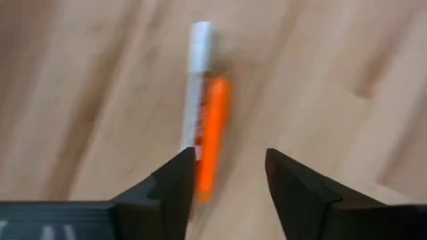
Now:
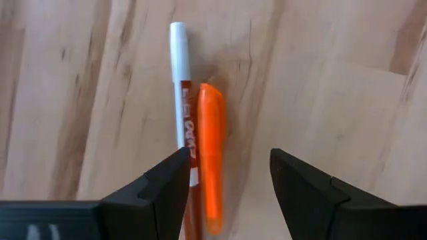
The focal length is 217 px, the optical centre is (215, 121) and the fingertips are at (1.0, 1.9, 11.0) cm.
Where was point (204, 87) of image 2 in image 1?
[220, 79]
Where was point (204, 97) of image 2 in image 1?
[217, 88]
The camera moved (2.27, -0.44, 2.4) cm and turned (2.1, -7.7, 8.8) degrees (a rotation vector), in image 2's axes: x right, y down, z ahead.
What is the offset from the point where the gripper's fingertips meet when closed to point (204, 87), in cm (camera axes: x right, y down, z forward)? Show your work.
In image 1: (220, 79)
Lens distortion: small
With the camera's turn undone = (220, 79) rotated by (-2.1, 7.7, -8.8) degrees = (243, 84)
Shift in x = 243 - 204 = 39 px
Pixels from centre = 243 - 215 = 28 px
Depth = (focal length * move right - pixels from centre * move ahead) / shift = (217 * 2.27 - 28 * 2.4) / 39 = (492.59 - 67.2) / 39 = 425.39 / 39 = 10.9 cm
Right of the camera = (x - centre x) * depth / focal length = (204 - 215) * 10.9 / 217 = -0.6 cm
Down from the camera = (y - centre y) * depth / focal length = (87 - 121) * 10.9 / 217 = -1.7 cm
Offset = (right, down, depth) - fingertips = (-0.6, -1.7, 10.9) - (1.0, 1.9, 11.0) = (-1.6, -3.6, -0.1) cm
Is that point where the fingertips would close? no
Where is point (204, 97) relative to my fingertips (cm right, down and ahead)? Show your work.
In image 1: (217, 88)
Lens distortion: small
With the camera's turn undone = (217, 88) rotated by (-2.1, 7.7, -8.8) degrees = (242, 94)
Shift in x = 242 - 204 = 38 px
Pixels from centre = 242 - 215 = 27 px
Depth = (focal length * move right - pixels from centre * move ahead) / shift = (217 * 2.27 - 27 * 2.4) / 38 = (492.59 - 64.8) / 38 = 427.79 / 38 = 11.3 cm
Right of the camera = (x - centre x) * depth / focal length = (204 - 215) * 11.3 / 217 = -0.6 cm
Down from the camera = (y - centre y) * depth / focal length = (97 - 121) * 11.3 / 217 = -1.2 cm
Offset = (right, down, depth) - fingertips = (-0.6, -1.2, 11.3) - (1.0, 1.9, 11.0) = (-1.6, -3.1, 0.3) cm
Is that point where the fingertips would close? no
